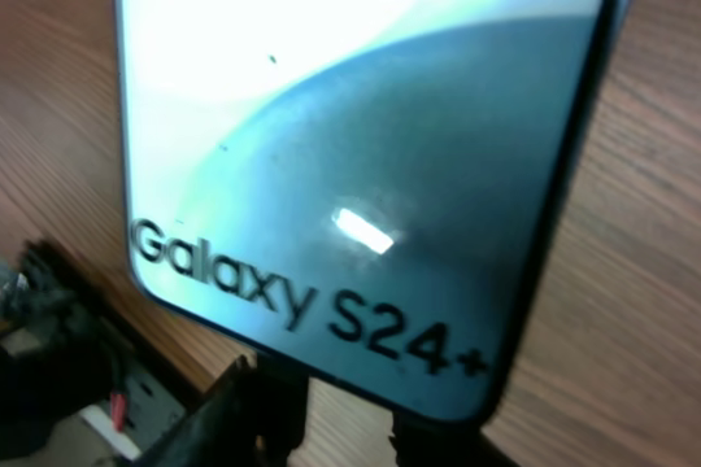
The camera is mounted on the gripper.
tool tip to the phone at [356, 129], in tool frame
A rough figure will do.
Right: 0 cm, up: 6 cm and back: 1 cm.
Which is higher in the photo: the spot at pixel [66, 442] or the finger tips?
The finger tips.
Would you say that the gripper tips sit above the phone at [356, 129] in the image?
No.
